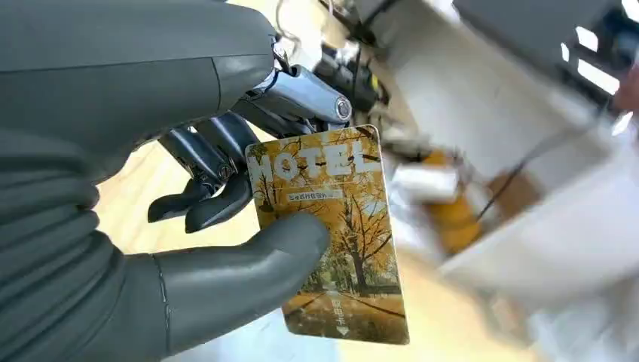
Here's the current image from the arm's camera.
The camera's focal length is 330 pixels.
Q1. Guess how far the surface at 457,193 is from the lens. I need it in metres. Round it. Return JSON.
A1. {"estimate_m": 0.50}

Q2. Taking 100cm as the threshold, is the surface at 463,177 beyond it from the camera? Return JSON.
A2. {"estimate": false}

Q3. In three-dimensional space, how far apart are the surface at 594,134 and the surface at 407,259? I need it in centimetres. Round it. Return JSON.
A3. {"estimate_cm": 25}

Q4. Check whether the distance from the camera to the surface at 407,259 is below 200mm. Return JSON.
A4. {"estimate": false}

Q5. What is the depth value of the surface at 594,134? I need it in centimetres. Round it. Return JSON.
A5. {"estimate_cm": 36}

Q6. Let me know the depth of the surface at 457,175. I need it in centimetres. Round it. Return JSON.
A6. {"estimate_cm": 50}

